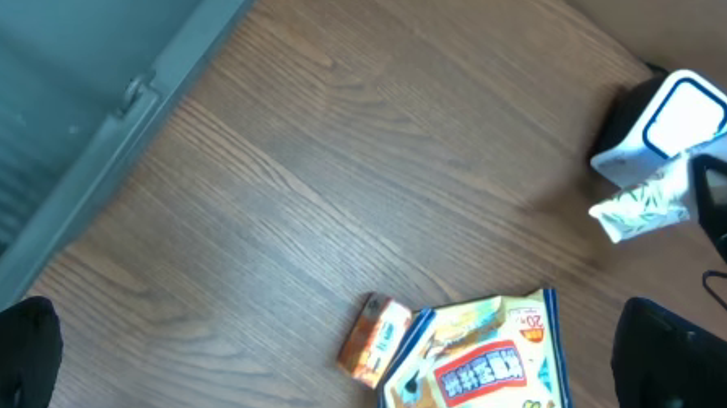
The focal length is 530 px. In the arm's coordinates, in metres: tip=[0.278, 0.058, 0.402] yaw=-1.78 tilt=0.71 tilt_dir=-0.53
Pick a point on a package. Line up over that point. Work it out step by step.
Package: pixel (475, 381)
Spot straight below the gripper: (206, 269)
Error right in the image ≈ 0.243 m
Error up in the image ≈ -0.098 m
Image right, in the arm's axes = (cos(yaw), sin(yaw)) = (cos(-1.78), sin(-1.78)) = (-0.208, -0.978)
Image up, in the arm's axes = (-sin(yaw), cos(yaw)) = (0.978, -0.208)
Move = error right × image right + error up × image up = 0.243 × (-0.208, -0.978) + (-0.098) × (0.978, -0.208) = (-0.146, -0.217) m
Target = tip + move = (0.278, 0.058) + (-0.146, -0.217) = (0.132, -0.159) m
Length of the move = √((-0.146)² + (-0.217)²) = 0.262 m
Lined up to begin with (within 0.02 m)? 0.262 ≥ 0.02, so no
